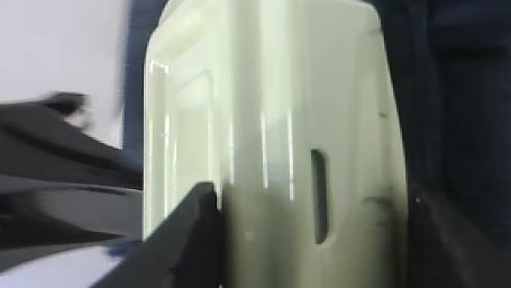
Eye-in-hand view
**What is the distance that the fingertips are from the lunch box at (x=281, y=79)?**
about 36 mm

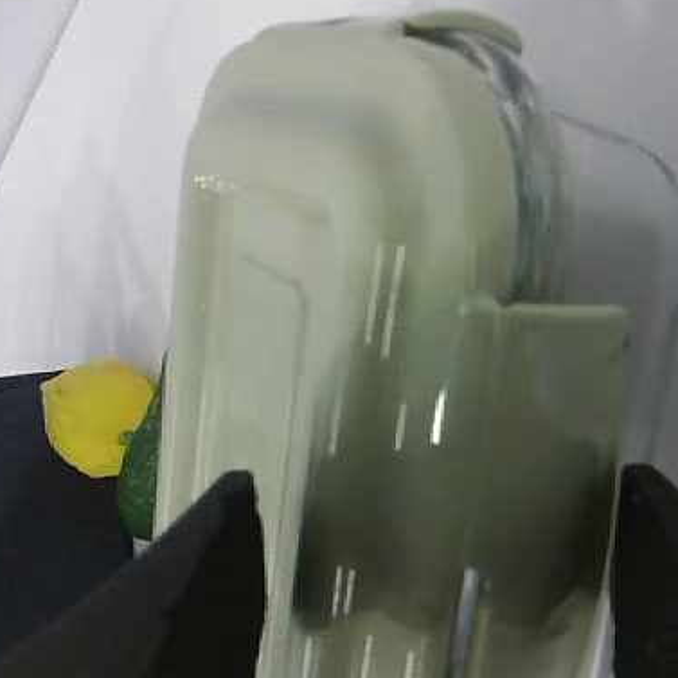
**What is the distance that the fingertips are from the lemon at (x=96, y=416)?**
about 292 mm

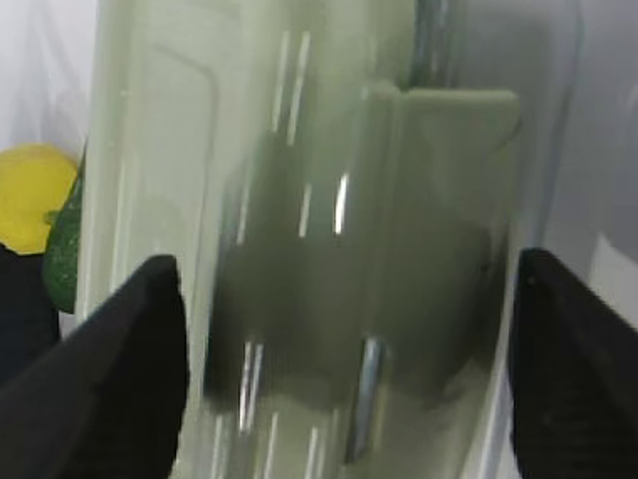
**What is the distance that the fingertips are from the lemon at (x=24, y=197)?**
about 291 mm

